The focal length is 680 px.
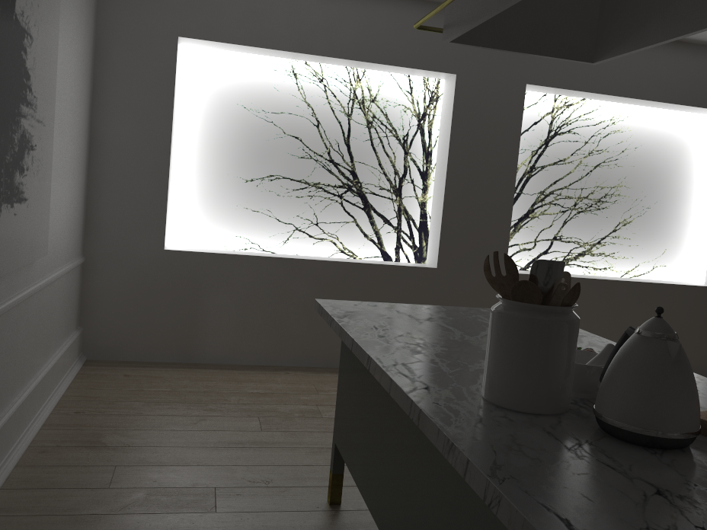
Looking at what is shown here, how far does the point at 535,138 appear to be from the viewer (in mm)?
4937

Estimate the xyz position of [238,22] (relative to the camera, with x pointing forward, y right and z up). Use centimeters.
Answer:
(401, -69, 145)

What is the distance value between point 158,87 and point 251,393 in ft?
6.10

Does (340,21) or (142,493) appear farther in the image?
(340,21)

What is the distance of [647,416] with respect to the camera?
3.73 feet

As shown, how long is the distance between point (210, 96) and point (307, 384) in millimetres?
1979

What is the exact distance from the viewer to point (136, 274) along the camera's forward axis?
4054 mm

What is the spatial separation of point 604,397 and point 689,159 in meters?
4.69

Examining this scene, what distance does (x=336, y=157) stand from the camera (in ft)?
15.2

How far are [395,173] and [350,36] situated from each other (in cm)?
102

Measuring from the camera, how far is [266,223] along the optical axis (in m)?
4.59

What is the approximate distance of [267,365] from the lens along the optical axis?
4.26m

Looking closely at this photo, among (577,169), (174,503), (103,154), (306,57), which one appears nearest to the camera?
(174,503)

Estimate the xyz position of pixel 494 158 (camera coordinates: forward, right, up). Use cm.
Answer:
(445, 93, 70)

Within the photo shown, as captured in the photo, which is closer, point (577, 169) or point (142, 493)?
point (142, 493)

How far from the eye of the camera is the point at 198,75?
4.38 m

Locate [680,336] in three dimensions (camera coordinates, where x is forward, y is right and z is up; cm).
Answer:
(492, 238, -52)

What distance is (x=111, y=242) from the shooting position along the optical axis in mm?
3999

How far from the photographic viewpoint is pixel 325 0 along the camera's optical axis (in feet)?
13.5

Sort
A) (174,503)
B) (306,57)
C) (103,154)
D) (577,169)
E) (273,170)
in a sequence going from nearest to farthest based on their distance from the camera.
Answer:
(174,503) → (103,154) → (306,57) → (273,170) → (577,169)

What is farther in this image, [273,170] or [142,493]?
[273,170]

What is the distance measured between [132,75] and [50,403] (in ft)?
6.25

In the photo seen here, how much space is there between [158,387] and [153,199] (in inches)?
44.5
